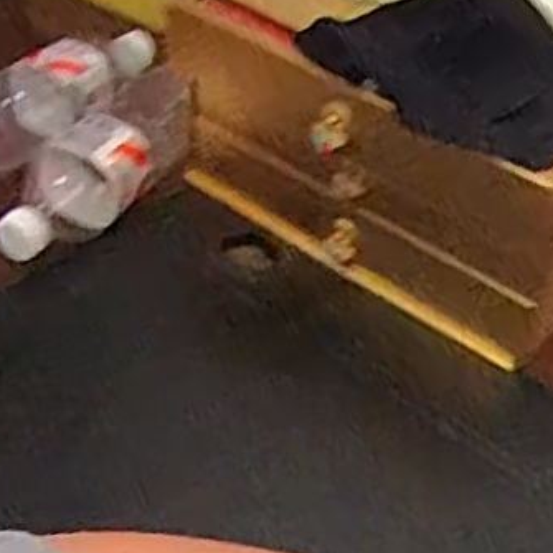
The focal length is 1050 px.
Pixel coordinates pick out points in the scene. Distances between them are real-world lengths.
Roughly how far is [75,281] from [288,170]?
0.173 meters

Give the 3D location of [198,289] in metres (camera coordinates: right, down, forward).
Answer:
(-0.056, 0.010, 0.758)

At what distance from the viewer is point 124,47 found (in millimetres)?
899

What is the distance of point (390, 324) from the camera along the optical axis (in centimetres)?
74.4

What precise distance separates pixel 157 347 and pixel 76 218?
0.365ft

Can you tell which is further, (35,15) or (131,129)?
(35,15)

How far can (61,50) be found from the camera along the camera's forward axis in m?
0.841

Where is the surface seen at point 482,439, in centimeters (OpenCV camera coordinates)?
(14.0, 11.1, 70.6)

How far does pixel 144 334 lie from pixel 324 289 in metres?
0.134

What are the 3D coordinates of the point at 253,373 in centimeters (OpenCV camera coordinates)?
(-1.6, 6.9, 73.9)

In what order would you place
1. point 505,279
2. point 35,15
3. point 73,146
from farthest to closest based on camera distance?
point 35,15 → point 73,146 → point 505,279

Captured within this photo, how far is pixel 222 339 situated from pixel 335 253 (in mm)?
103

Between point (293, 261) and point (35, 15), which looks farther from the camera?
point (35, 15)

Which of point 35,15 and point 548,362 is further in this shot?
point 35,15

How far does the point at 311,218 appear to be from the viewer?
2.527 ft

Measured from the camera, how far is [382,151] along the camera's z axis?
65.8cm

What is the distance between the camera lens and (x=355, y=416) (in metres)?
0.725

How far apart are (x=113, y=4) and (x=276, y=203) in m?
0.428

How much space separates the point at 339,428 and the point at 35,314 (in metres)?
0.225

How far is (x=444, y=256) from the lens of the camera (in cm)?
70.3

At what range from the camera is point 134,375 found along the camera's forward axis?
732 millimetres

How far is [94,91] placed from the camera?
845 mm

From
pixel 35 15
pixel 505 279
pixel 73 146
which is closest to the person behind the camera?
pixel 505 279
